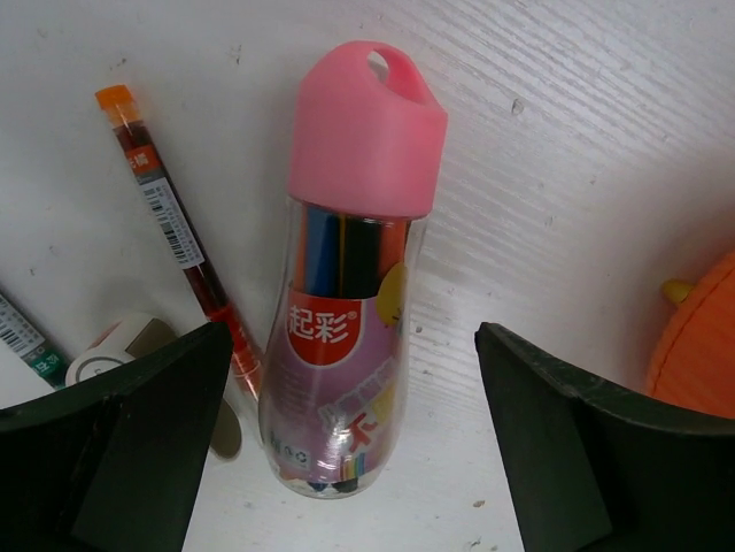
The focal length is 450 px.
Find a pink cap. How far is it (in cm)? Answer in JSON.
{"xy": [369, 135], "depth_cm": 10.8}
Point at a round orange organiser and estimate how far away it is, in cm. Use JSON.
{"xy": [693, 362], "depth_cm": 14.3}
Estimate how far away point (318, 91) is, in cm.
10.9
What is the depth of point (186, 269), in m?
0.151
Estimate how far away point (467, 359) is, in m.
0.178
